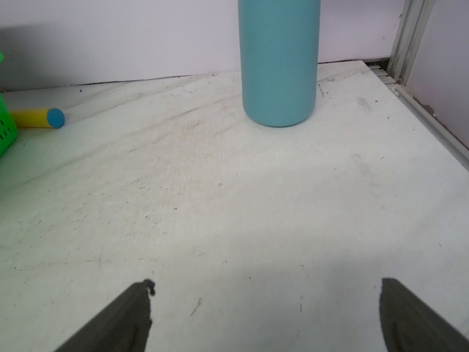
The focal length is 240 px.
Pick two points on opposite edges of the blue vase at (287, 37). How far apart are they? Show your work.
Real size ≈ 9.1 cm
Endpoints: (239, 37), (318, 37)
Apparent size = 318 − 239 = 79 px
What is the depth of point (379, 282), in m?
0.18
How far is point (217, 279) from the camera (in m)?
0.18
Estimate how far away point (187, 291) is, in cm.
17.7
